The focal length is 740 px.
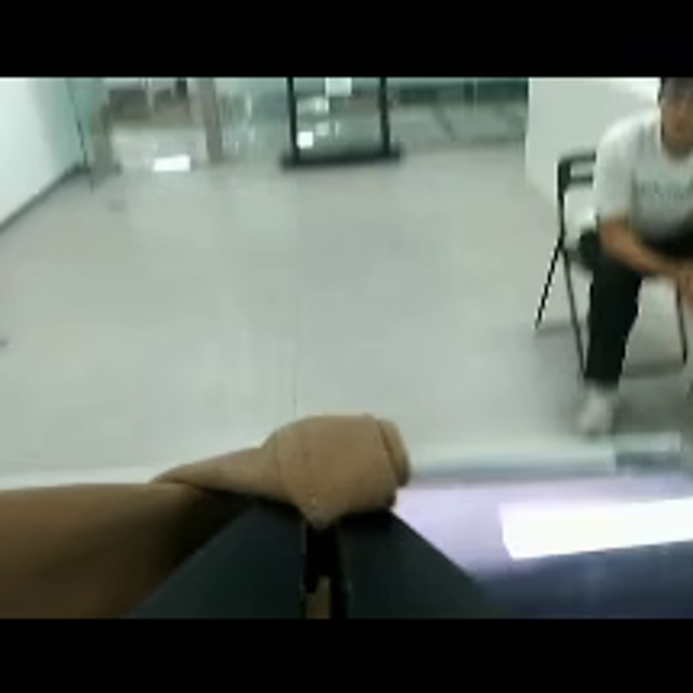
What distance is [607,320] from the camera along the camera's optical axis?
2265 millimetres

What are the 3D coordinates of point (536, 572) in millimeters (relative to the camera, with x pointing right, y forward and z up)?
(248, 967, -295)

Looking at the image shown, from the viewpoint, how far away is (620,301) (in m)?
2.22

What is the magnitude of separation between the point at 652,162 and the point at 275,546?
2072mm

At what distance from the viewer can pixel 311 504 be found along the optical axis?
126 millimetres

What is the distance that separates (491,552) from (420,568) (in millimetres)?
956

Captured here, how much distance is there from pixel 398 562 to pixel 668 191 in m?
2.09

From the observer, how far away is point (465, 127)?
5654 millimetres

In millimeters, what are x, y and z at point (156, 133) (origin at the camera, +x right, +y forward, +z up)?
(-1370, 5347, 1532)

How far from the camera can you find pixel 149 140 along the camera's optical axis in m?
5.36

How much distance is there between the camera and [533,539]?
1.02m

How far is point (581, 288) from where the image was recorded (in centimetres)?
315.9

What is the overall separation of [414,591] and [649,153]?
6.795 feet

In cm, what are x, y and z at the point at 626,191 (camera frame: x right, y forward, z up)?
(73.5, 202.6, 40.5)

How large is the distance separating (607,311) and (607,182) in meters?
0.41

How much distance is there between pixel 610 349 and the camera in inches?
90.89

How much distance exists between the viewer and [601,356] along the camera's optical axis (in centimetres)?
232.8
